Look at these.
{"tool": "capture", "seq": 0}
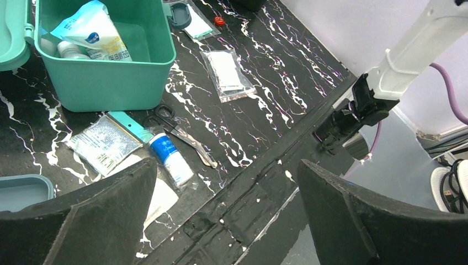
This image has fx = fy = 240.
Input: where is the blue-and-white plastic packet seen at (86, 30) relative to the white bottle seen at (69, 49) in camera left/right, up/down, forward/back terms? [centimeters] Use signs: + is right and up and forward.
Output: (3.8, 2.1, -2.0)
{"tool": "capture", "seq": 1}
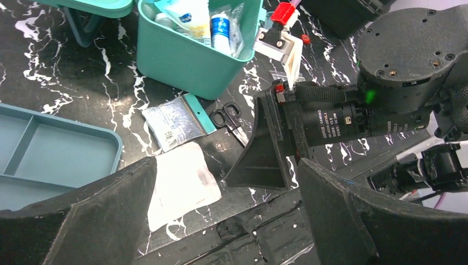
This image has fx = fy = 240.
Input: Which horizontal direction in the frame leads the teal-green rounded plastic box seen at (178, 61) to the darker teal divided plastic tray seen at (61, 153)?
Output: left
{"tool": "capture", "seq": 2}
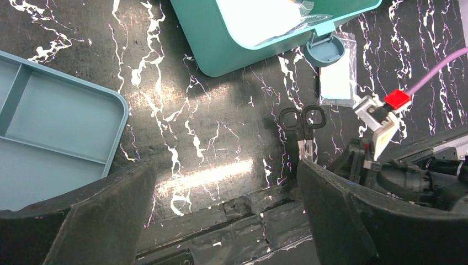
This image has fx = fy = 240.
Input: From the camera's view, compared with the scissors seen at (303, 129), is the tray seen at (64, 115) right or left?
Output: left
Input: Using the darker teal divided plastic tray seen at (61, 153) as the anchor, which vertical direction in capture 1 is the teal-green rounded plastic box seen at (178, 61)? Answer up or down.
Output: up
